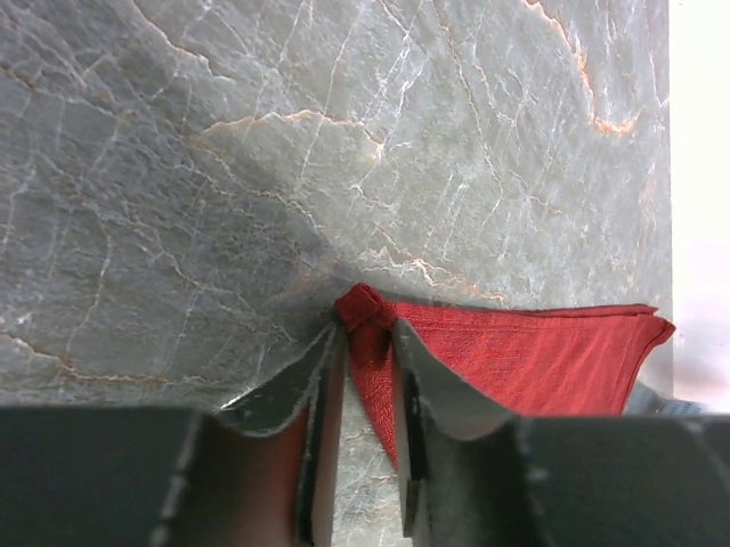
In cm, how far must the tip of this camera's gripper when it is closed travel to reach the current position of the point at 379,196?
4.5

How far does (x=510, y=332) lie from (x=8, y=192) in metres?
0.218

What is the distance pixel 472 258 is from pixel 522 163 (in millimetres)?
53

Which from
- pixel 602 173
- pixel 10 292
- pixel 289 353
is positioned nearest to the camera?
pixel 10 292

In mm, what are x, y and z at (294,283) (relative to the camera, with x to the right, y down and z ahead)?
(-23, 2, 135)

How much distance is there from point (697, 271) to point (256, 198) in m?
0.566

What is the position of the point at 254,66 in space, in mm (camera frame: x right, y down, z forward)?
(-29, -51, 109)

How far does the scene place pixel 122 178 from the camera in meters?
0.095

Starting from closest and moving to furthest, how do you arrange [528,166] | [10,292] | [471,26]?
[10,292] < [471,26] < [528,166]

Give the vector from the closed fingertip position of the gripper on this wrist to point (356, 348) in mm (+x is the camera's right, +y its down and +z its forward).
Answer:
(-4, 7, 8)

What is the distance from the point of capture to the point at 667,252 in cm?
47.3

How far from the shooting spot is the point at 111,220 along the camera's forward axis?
0.096m

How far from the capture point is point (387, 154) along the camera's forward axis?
148mm

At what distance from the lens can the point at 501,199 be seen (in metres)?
0.205

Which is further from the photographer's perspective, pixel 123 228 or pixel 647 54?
pixel 647 54

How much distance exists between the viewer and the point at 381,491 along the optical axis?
0.199m

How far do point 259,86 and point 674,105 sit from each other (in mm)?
373

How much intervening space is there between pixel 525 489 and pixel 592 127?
0.894 feet

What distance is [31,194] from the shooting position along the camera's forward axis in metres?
0.085

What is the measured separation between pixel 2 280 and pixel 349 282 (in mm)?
92

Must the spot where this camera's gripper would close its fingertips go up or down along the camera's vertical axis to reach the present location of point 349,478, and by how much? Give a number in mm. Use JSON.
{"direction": "down", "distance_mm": 64}

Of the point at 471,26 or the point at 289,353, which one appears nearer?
the point at 289,353

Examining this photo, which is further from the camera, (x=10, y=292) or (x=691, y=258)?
(x=691, y=258)

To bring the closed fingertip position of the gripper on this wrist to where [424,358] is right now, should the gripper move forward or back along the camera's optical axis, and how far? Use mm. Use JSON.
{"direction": "back", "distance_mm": 42}

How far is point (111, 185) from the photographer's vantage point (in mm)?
94

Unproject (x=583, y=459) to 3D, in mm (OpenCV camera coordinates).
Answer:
(15, 13, 32)

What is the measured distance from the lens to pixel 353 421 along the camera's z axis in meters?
0.172
